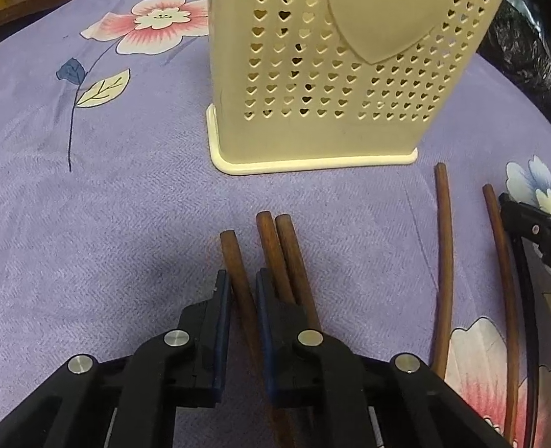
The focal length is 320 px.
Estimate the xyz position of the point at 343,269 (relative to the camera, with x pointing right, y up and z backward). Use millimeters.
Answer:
(31, -21, -142)

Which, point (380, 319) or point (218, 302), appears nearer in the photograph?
point (218, 302)

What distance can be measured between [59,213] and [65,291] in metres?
0.043

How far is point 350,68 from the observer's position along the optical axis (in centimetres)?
11.8

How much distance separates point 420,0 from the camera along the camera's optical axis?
3.53 inches

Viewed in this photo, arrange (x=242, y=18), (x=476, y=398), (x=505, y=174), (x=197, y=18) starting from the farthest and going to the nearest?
(x=197, y=18) → (x=505, y=174) → (x=476, y=398) → (x=242, y=18)

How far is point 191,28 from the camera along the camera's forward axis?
0.249 meters

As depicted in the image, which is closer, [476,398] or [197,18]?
[476,398]

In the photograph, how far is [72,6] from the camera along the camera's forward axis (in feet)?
0.885

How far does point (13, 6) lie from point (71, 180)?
63.5 centimetres

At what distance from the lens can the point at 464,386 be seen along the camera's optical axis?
4.57 inches

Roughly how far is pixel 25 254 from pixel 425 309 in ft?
0.641

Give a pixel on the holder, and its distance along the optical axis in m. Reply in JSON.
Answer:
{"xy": [344, 34], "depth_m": 0.102}

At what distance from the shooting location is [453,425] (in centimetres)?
5.1

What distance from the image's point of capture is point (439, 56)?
118 millimetres

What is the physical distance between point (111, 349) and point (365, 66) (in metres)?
0.157

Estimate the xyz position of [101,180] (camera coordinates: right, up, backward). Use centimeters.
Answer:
(-9.2, 2.2, -14.6)

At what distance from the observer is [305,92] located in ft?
0.420
